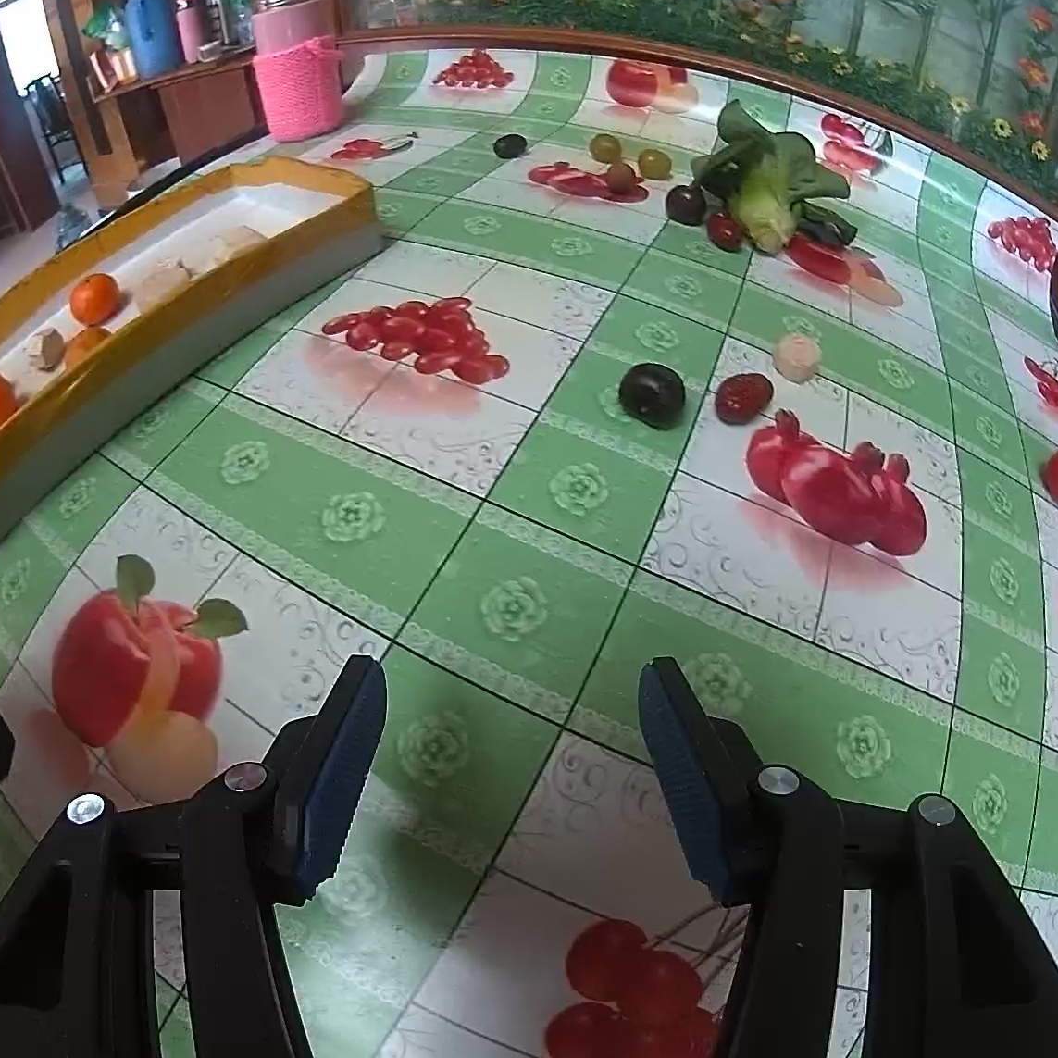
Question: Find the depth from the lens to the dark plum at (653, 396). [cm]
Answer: 20.7

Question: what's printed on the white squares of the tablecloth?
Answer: the white squares have pictures of red fruit along with swirly line designs.

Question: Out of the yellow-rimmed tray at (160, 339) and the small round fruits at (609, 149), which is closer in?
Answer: yellow-rimmed tray

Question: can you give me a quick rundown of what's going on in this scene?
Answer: a black gripper with two open fingers is hovering over a table with a green and white fruit-print cover. small round items and a leafy green vegetable are scattered on the table, and a yellow-edged tray holding orange and pale pieces sits on the left. behind the table there's a wall with a painted-looking garden scene and a pink container.

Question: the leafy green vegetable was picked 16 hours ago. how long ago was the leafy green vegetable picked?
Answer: it was picked 16 hours ago.

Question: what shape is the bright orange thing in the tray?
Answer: round, like a ball

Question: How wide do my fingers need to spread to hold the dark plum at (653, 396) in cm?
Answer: 2.7

